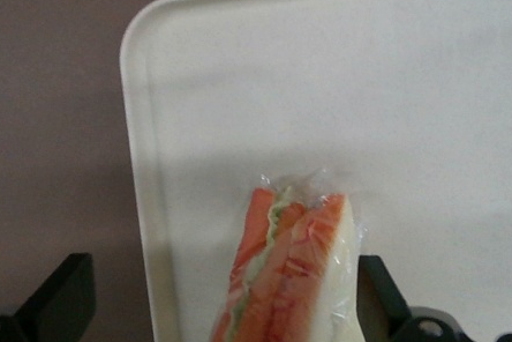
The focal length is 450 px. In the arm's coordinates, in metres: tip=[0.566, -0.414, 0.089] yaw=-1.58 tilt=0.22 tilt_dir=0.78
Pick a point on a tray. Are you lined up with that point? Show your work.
Tray: at (456, 83)
Spot straight below the gripper: (257, 220)
Offset right in the image ≈ 0.101 m
Offset up in the image ≈ 0.067 m
Image right, in the arm's axes = (cos(yaw), sin(yaw)) = (cos(-1.58), sin(-1.58)) = (-0.009, -1.000)
Image up, in the arm's axes = (-sin(yaw), cos(yaw)) = (1.000, -0.009)
Move = offset right × image right + offset up × image up = 0.101 × (-0.009, -1.000) + 0.067 × (1.000, -0.009) = (0.066, -0.102) m
New position = tip + move = (0.566, -0.414) + (0.066, -0.102) = (0.632, -0.516) m
Distance to move = √(0.066² + (-0.102)²) = 0.121 m
Lined up (within 0.02 m)? 0.121 ≥ 0.02, so no
